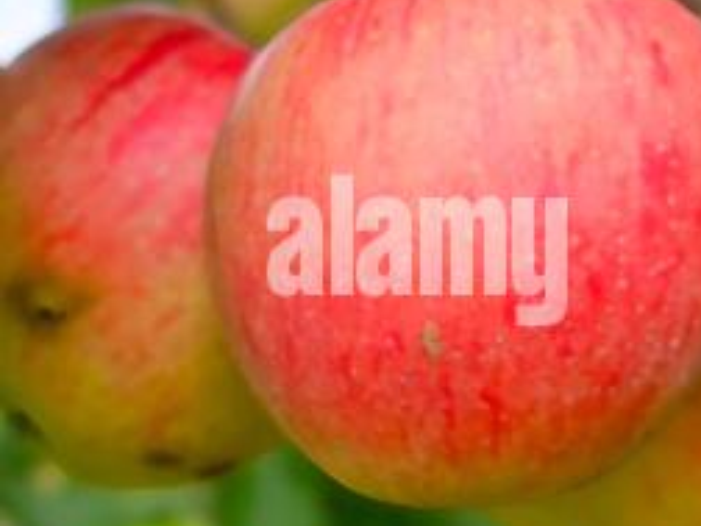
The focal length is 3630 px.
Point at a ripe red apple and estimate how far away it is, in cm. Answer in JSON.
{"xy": [507, 143], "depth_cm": 48.0}
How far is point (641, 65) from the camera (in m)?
0.489
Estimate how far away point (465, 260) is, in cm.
48.1
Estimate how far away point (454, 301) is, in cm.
48.3
